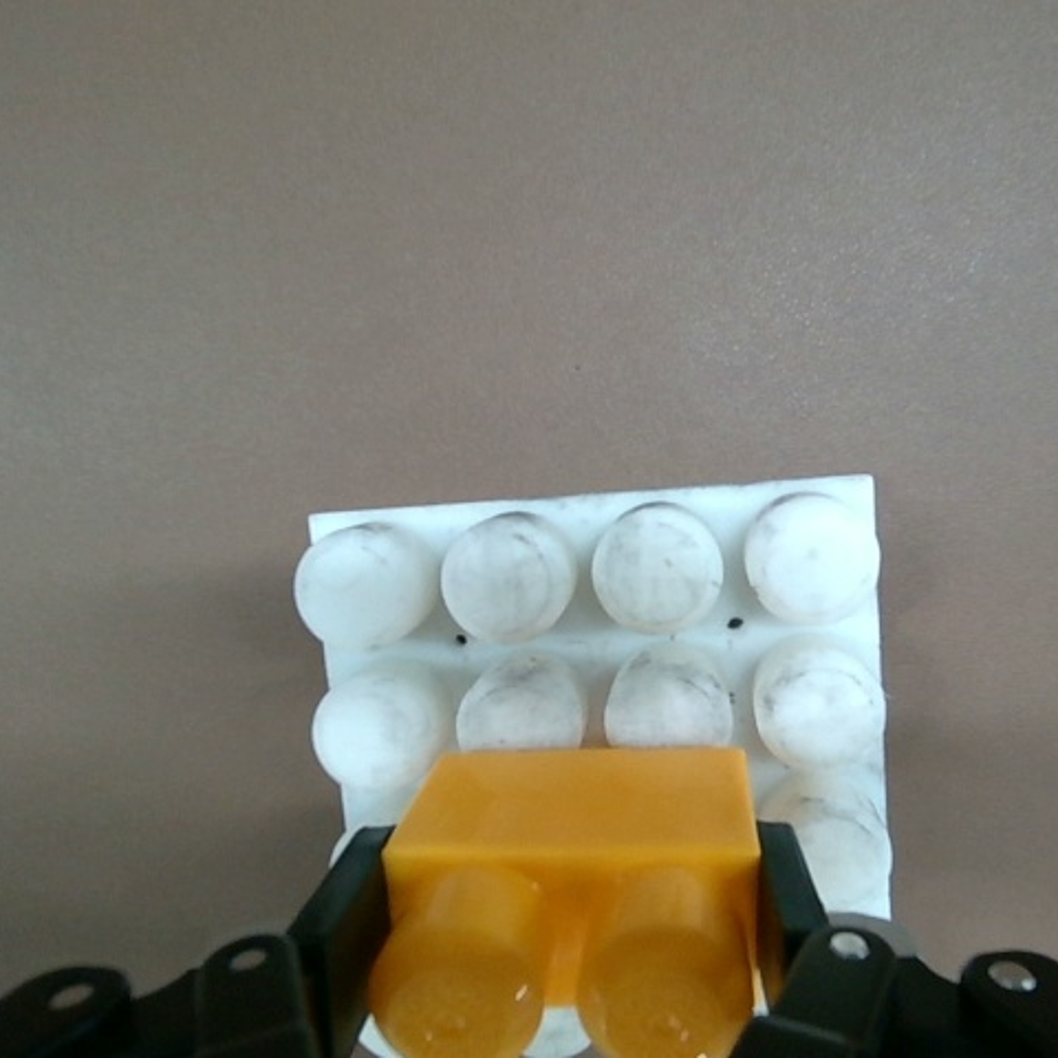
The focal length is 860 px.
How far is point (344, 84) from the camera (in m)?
0.19
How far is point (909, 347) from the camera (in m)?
0.19
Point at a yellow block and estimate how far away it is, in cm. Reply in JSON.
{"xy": [563, 876], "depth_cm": 13.4}
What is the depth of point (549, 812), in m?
0.15
